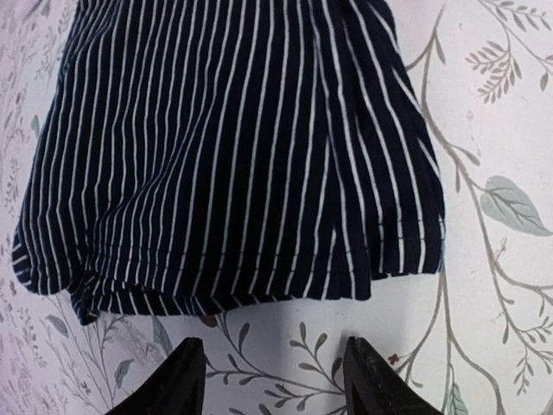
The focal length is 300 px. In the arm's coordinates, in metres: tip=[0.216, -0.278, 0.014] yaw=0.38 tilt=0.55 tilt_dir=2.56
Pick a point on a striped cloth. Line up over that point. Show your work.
Striped cloth: pixel (235, 156)
Where the gripper would land: (284, 339)
Gap right in the picture ≈ -0.015 m
Gap up in the picture ≈ 0.068 m
Picture right, in the arm's axes = (cos(yaw), sin(yaw)) = (cos(0.38), sin(0.38)) = (0.929, 0.371)
Picture up, in the arm's axes = (-sin(yaw), cos(yaw)) = (-0.371, 0.929)
Move = gap right × picture right + gap up × picture up = -0.015 × (0.929, 0.371) + 0.068 × (-0.371, 0.929) = (-0.039, 0.058) m
Target = tip + move = (0.216, -0.278) + (-0.039, 0.058) = (0.177, -0.220) m
Length of the move = √((-0.039)² + 0.058²) = 0.070 m
Lined up already (within 0.02 m)? 0.070 ≥ 0.02, so no
